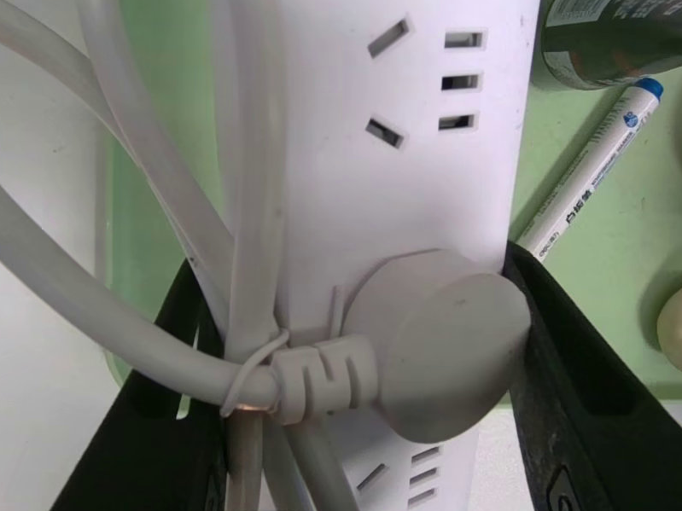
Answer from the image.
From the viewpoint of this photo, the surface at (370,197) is 0.096 metres away.
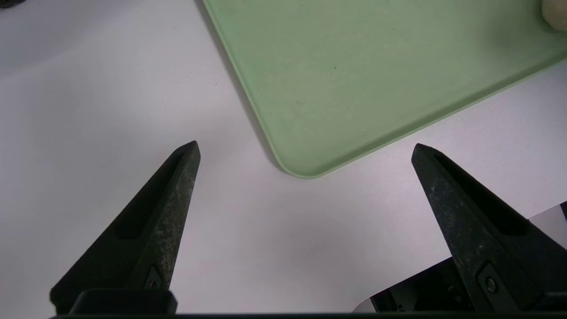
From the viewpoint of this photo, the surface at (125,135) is 0.267 metres away.
